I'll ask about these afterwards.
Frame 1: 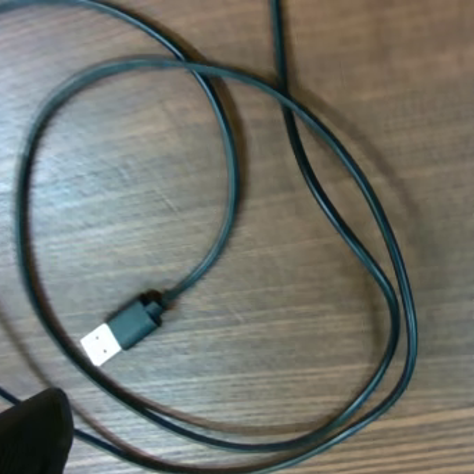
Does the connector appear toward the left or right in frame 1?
left
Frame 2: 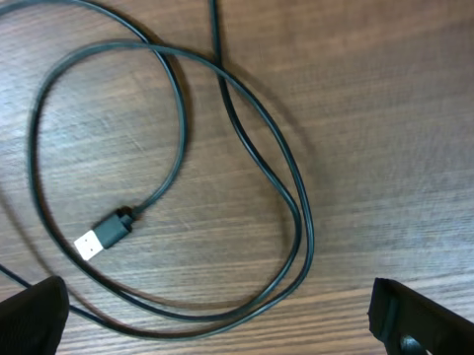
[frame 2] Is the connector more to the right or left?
left
